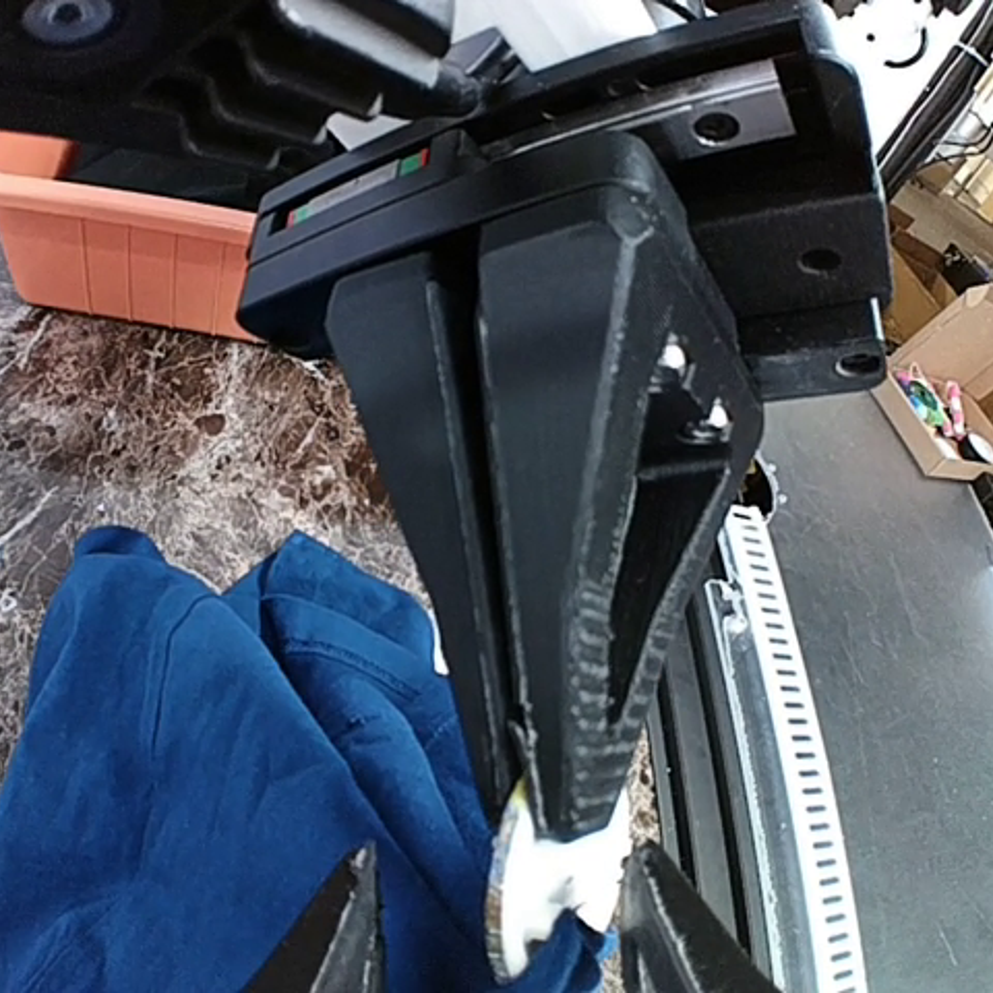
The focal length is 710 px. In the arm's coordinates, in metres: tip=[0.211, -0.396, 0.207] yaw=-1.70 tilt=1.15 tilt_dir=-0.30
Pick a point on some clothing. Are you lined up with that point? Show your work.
Clothing: at (162, 770)
Going straight down, the gripper lands at: (504, 875)
Error right in the picture: about -0.063 m
Error up in the picture: about 0.041 m
Picture right, in the arm's axes = (cos(yaw), sin(yaw)) = (cos(-1.70), sin(-1.70)) = (-0.129, -0.992)
Picture up, in the arm's axes = (-sin(yaw), cos(yaw)) = (0.992, -0.129)
Move = error right * picture right + error up * picture up = -0.063 * (-0.129, -0.992) + 0.041 * (0.992, -0.129) = (0.049, 0.057) m
New position = tip + move = (0.211, -0.396) + (0.049, 0.057) = (0.260, -0.339) m
Length of the move = sqrt(0.049^2 + 0.057^2) = 0.075 m
Lined up (within 0.02 m)? 0.075 >= 0.02, so no
